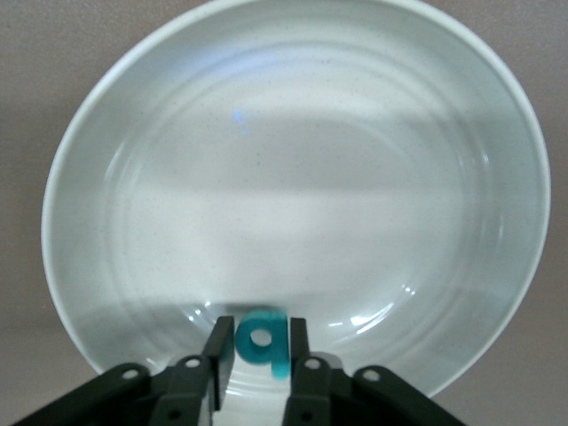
[request] Does the beige plate @ column 292, row 177 fall at a range of less than 0.07 metres from the camera? (yes/no)
[reply] No
[request] Please determine whether the spot at pixel column 409, row 249 is closer to the camera than the spot at pixel column 445, row 106. (yes/no)
[reply] No
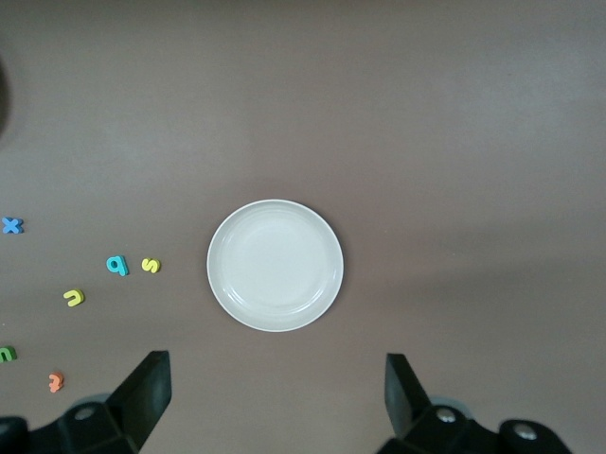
[request] Does the beige plate @ column 276, row 266 fall at a range of less than 1.3 metres from the camera? (yes/no)
[reply] Yes
[request] Please determine whether the spot at pixel column 113, row 349 is closer to the camera than the spot at pixel column 281, row 20. (yes/no)
[reply] No
